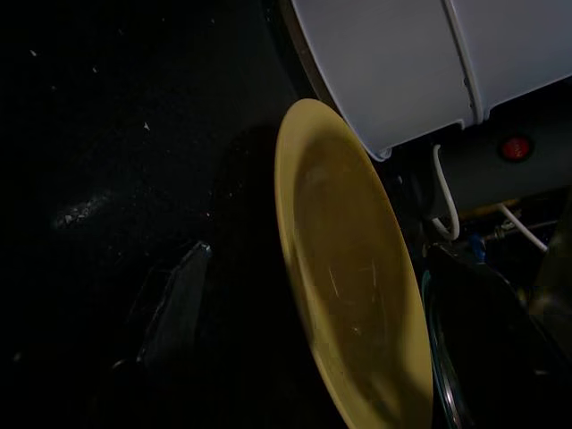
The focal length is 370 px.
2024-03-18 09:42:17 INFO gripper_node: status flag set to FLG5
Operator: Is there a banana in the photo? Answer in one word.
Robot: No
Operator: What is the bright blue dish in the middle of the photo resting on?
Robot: The dish in the middle is yellow, not blue, and it seems to be resting on a dark surface.
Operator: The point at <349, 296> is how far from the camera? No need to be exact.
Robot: ~222 millimeters
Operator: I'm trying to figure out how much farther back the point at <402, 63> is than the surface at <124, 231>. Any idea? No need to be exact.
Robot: ~169 millimeters
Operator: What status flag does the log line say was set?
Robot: The log line says the status flag was set to FLG5.
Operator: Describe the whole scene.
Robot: The photo is dim, with a yellow dish seen at a steep angle near the middle of a dark surface. At the upper right is a large white object beside a dark part with a round red spot and a white cable. The lower right holds some shadowy clutter, including what looks like a clear or glassy rim.
